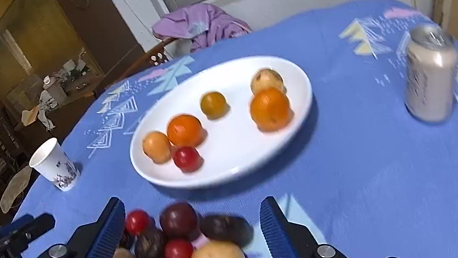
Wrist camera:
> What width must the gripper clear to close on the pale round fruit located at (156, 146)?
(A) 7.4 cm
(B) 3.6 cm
B
